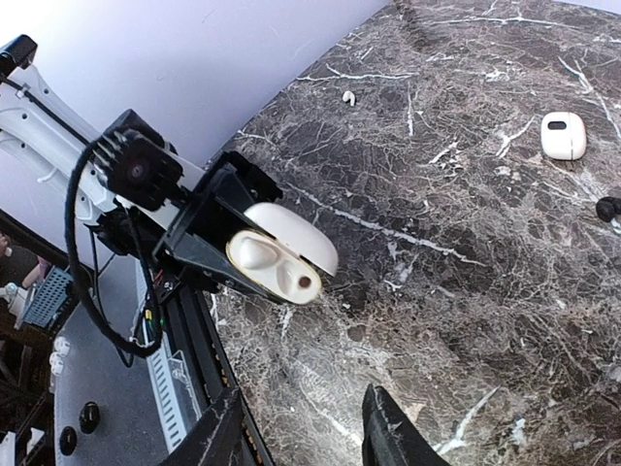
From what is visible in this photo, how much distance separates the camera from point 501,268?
228 millimetres

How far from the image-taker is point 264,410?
0.910ft

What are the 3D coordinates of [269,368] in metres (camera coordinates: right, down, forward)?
(-0.031, 0.129, 0.301)

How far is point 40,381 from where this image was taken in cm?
241.6

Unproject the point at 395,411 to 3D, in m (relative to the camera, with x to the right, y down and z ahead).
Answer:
(0.024, 0.045, 0.075)

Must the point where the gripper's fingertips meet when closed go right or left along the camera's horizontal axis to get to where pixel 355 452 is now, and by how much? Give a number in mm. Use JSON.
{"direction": "right", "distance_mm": 41}

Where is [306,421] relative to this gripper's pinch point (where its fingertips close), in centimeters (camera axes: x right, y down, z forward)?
(0.4, 10.6, 15.7)

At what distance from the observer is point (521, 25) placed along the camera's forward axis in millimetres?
348

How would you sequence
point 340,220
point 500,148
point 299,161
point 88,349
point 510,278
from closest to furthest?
point 510,278 → point 500,148 → point 340,220 → point 299,161 → point 88,349

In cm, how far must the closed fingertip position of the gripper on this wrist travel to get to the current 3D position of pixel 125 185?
14.3

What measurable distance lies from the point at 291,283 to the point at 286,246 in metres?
0.02

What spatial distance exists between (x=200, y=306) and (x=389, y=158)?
29.9 centimetres

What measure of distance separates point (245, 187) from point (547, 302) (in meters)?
0.23

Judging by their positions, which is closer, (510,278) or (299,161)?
(510,278)

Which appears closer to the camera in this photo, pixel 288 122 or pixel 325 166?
pixel 325 166

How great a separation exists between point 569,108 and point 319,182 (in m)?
0.31

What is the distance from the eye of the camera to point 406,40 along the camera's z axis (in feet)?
1.60

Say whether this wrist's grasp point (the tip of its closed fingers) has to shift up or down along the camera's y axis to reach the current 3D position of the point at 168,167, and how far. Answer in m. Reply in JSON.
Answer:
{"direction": "up", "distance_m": 0.091}

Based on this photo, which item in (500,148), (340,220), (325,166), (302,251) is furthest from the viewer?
(325,166)

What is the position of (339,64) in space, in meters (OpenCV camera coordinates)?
(0.070, -0.315, 0.562)

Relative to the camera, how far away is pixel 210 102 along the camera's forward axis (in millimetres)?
633

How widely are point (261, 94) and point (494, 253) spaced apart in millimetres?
592

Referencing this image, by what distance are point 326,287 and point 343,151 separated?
0.610ft

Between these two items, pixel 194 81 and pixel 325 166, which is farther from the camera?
pixel 194 81

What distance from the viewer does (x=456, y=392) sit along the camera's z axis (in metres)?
0.20

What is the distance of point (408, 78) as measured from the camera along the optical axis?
42.2 centimetres

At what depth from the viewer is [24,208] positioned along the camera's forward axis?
1.773 feet
